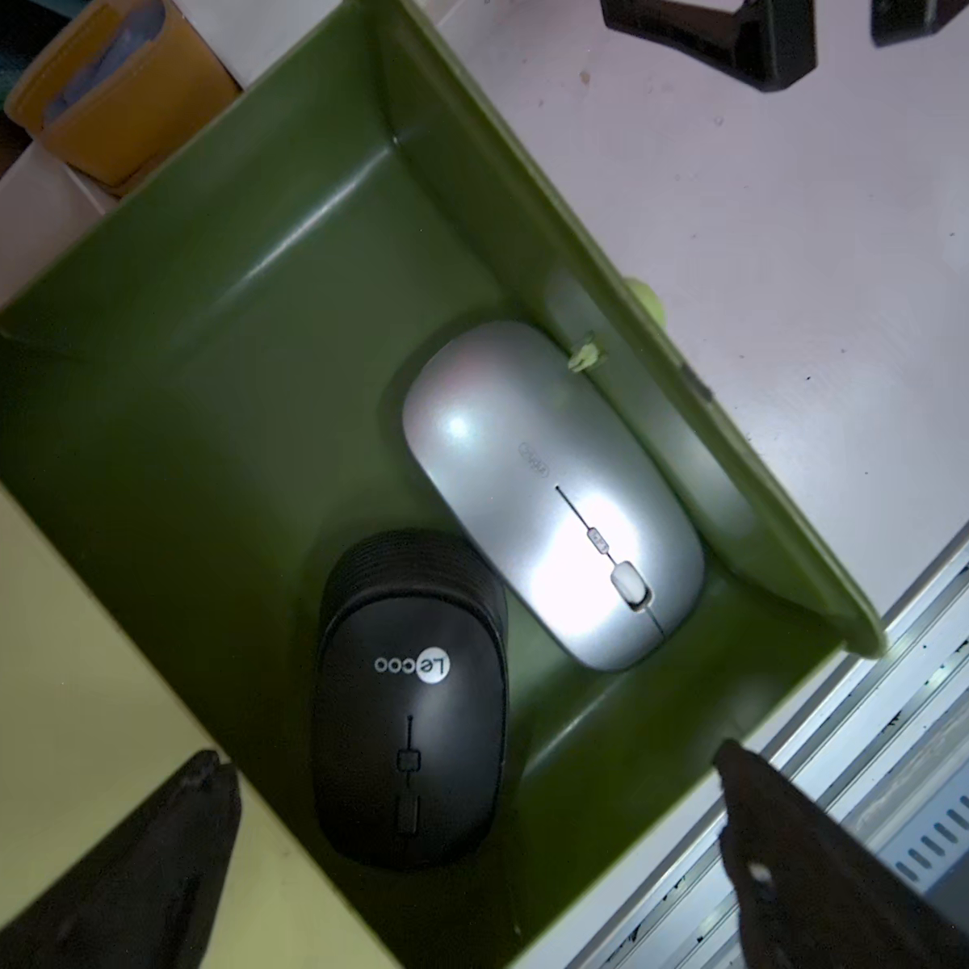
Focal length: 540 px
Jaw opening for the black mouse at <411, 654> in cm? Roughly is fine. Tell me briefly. Just about 6 centimeters.
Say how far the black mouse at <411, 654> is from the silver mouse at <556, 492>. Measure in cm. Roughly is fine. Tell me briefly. Close to 6 centimeters.
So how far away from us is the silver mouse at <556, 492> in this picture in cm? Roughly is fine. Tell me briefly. 16 centimeters from the camera.
